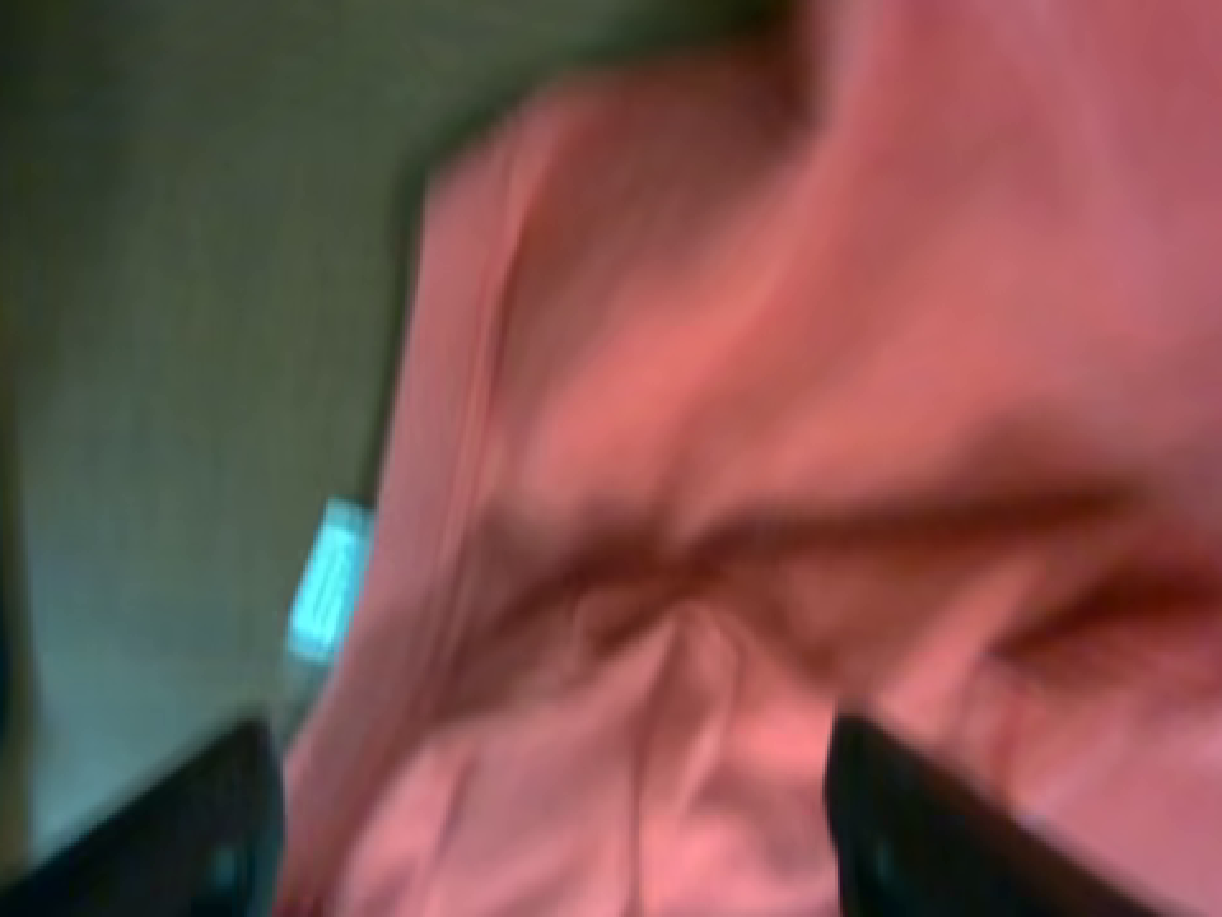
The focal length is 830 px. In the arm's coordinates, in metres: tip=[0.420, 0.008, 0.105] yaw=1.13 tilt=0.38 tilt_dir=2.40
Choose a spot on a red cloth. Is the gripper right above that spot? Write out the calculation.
Red cloth: pixel (882, 424)
Spot straight below the gripper: (504, 553)
Offset right in the picture ≈ 0.101 m
Offset up in the picture ≈ 0.033 m
Picture right, in the arm's axes = (cos(yaw), sin(yaw)) = (cos(1.13), sin(1.13)) = (0.427, 0.904)
Picture up, in the arm's axes = (-sin(yaw), cos(yaw)) = (-0.904, 0.427)
Move = offset right * picture right + offset up * picture up = 0.101 * (0.427, 0.904) + 0.033 * (-0.904, 0.427) = (0.013, 0.105) m
New position = tip + move = (0.420, 0.008) + (0.013, 0.105) = (0.433, 0.113) m
Distance to move = sqrt(0.013^2 + 0.105^2) = 0.106 m
Lined up (within 0.02 m)? 0.106 >= 0.02, so no
